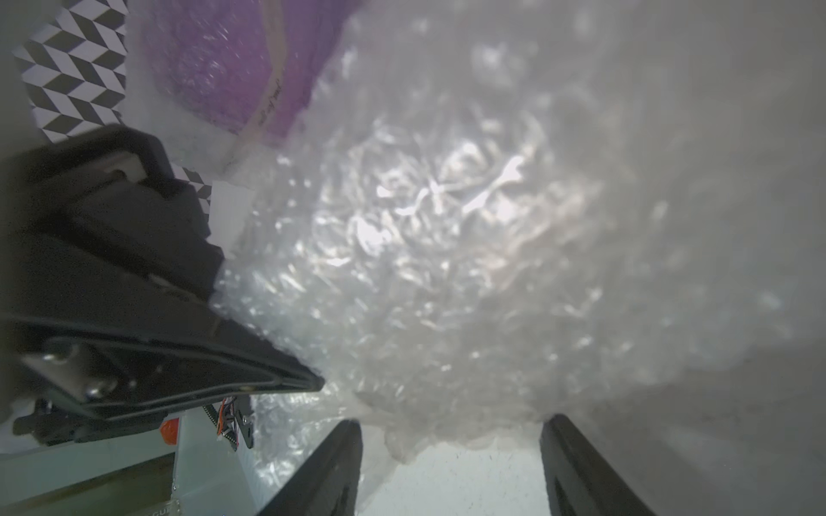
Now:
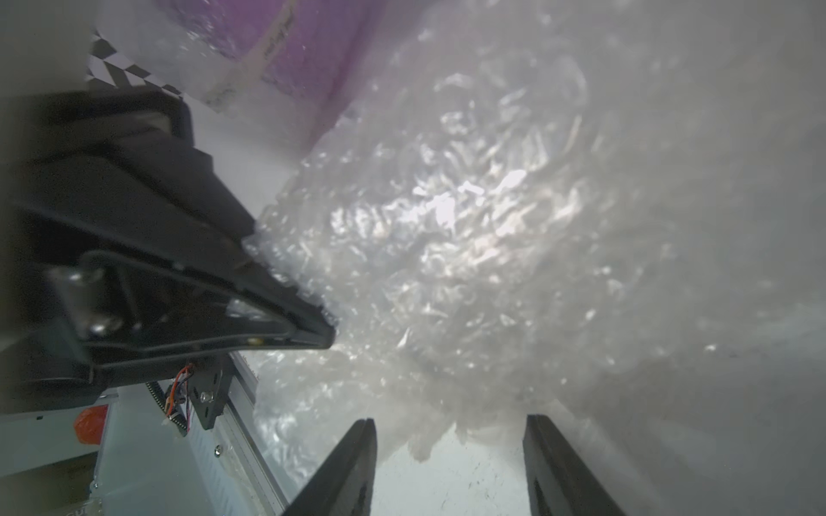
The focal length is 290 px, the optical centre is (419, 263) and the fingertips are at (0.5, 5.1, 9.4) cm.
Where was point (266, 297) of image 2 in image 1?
[242, 355]
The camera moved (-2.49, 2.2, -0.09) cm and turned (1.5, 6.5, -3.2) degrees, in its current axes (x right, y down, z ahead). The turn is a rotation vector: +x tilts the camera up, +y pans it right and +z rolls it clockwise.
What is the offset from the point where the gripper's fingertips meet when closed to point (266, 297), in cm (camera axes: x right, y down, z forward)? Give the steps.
Match in image 1: (242, 355)
Lens distortion: small
With the camera's turn undone = (242, 355) rotated by (-1.5, -6.5, 3.2) degrees = (186, 360)
Disparity in x = 186 - 266 = -80 px
Pixels from centre = 186 - 419 = -233 px
Depth = (focal length * move right - pixels from centre * move ahead) / disparity = (290 * (-2.49) - (-233) * (-0.09)) / (-80) = (-722.1 - 20.97) / (-80) = -743.07 / (-80) = 9.3 cm
Right of the camera = (x - centre x) * depth / focal length = (266 - 419) * 9.3 / 290 = -4.9 cm
Down from the camera = (y - centre y) * depth / focal length = (297 - 263) * 9.3 / 290 = 1.1 cm
From the fingertips = (right, down, depth) - fingertips = (-4.9, 1.1, 9.3) - (0.5, 5.1, 9.4) = (-5.4, -4.0, -0.1) cm
Between the fingers? no
